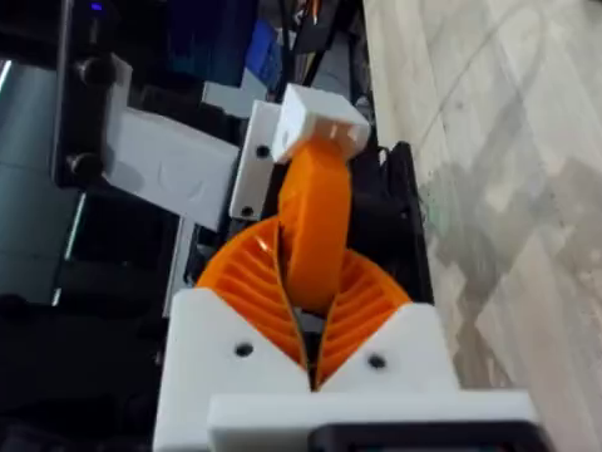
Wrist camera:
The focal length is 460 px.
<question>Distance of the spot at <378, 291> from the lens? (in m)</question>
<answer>0.171 m from the camera.</answer>
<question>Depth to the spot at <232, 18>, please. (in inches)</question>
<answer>The depth is 67.6 in.</answer>
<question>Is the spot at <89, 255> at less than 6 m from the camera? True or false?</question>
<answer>true</answer>
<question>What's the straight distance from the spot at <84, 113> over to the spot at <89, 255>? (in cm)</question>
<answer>Approximately 292.9 cm.</answer>
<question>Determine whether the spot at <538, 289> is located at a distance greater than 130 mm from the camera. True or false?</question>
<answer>true</answer>
